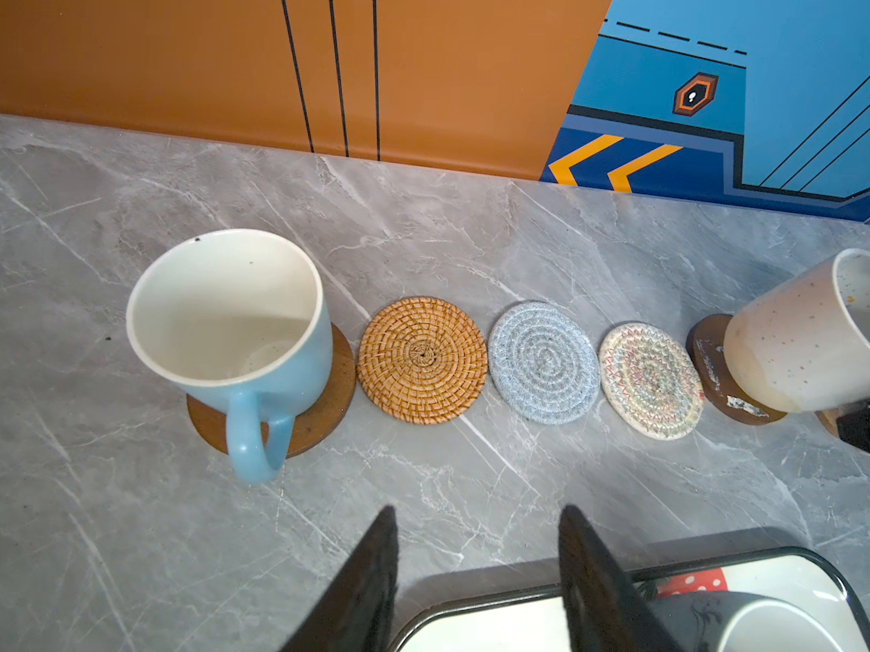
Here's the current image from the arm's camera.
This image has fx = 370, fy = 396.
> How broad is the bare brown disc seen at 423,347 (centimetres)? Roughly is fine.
10
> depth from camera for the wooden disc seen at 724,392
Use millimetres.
345
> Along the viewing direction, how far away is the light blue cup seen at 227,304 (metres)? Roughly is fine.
0.23
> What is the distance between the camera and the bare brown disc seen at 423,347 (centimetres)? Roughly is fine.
31
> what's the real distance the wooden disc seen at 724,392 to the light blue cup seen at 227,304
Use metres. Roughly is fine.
0.41
